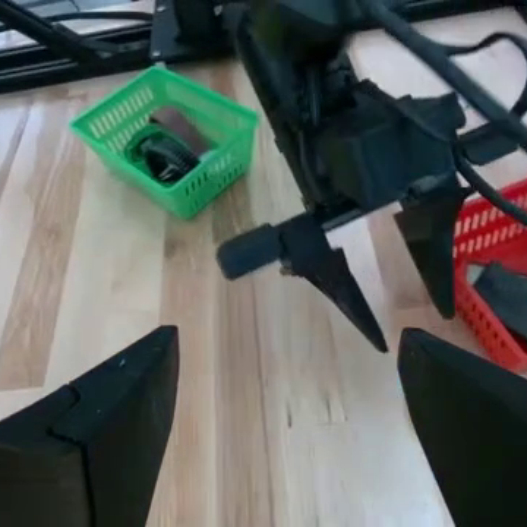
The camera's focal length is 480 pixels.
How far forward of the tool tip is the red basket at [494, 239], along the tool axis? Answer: about 0.244 metres
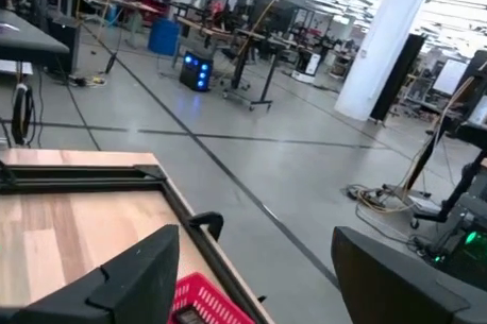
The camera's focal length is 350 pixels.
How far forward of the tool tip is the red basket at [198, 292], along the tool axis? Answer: about 0.305 metres
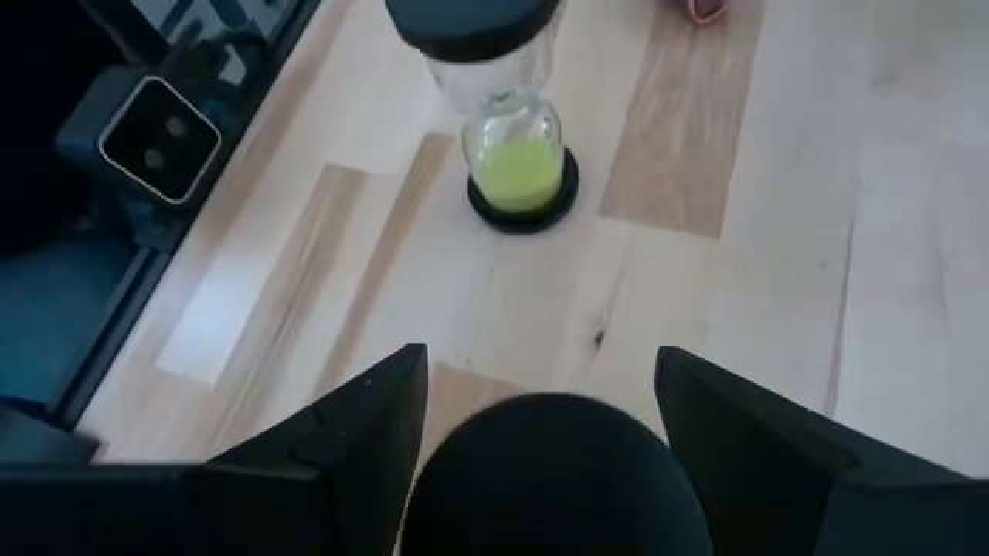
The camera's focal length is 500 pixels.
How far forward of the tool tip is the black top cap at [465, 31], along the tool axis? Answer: about 0.033 metres
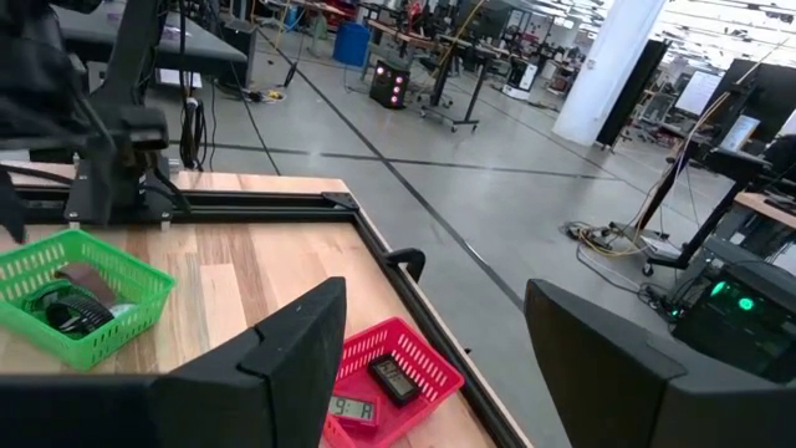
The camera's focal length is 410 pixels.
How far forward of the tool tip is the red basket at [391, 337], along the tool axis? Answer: about 0.319 metres
